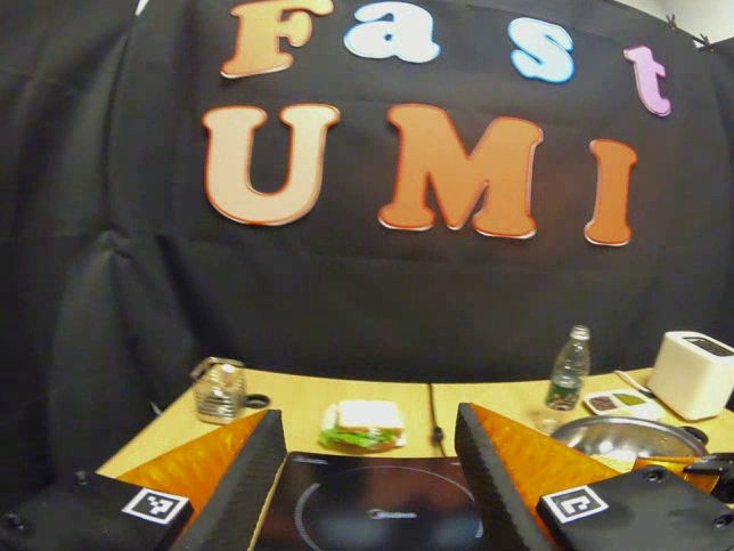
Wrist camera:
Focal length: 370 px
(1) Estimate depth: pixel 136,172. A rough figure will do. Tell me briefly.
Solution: Approximately 740 millimetres.
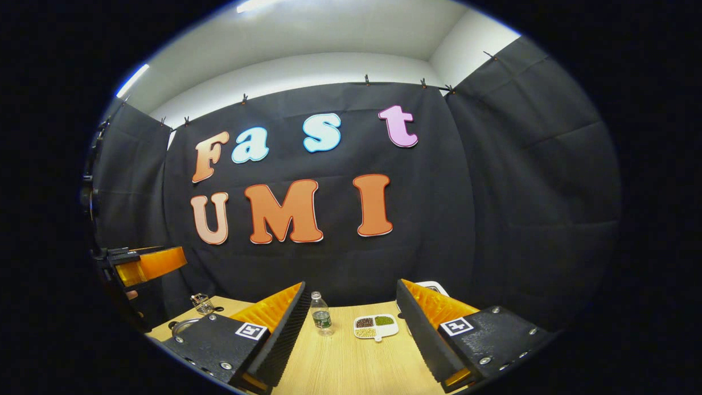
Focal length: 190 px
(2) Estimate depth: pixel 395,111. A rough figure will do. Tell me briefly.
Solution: Approximately 865 millimetres.
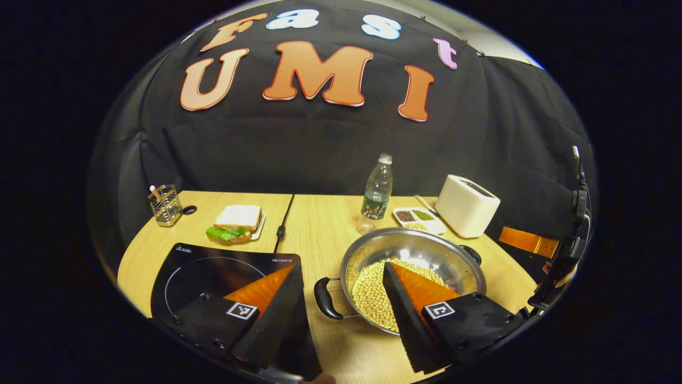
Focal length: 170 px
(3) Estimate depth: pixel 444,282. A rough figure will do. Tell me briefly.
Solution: Approximately 256 millimetres.
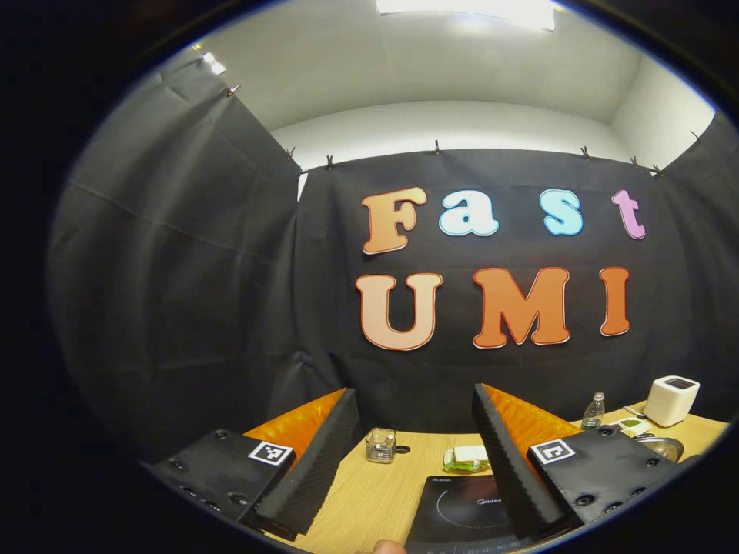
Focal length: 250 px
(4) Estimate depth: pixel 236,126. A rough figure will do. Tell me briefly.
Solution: Approximately 596 millimetres.
